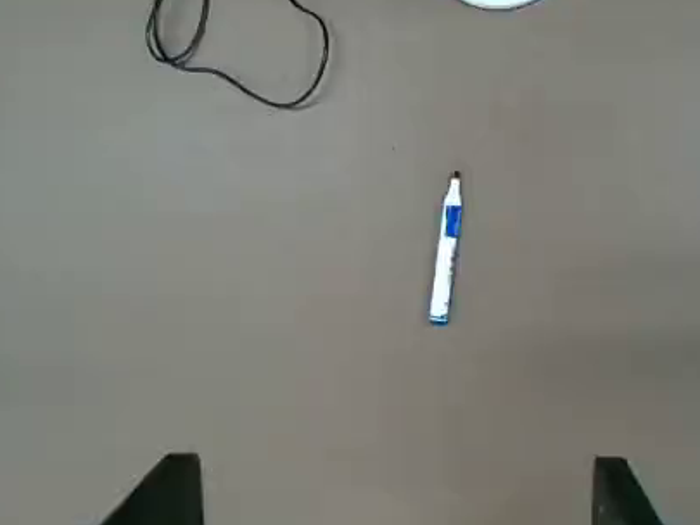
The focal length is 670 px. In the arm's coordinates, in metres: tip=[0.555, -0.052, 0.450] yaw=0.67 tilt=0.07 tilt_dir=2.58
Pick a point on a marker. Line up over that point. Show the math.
Marker: at (443, 253)
Where the gripper would land: (447, 275)
Gap right in the picture ≈ -0.003 m
Gap up in the picture ≈ 0.020 m
Picture right, in the arm's axes = (cos(yaw), sin(yaw)) = (cos(0.67), sin(0.67)) = (0.784, 0.621)
Picture up, in the arm's axes = (-sin(yaw), cos(yaw)) = (-0.621, 0.784)
Move = gap right × picture right + gap up × picture up = -0.003 × (0.784, 0.621) + 0.020 × (-0.621, 0.784) = (-0.015, 0.014) m
Goal = tip + move = (0.555, -0.052) + (-0.015, 0.014) = (0.540, -0.038) m
Length of the move = √((-0.015)² + 0.014²) = 0.021 m
Already lined up (within 0.02 m)? 0.021 ≥ 0.02, so no
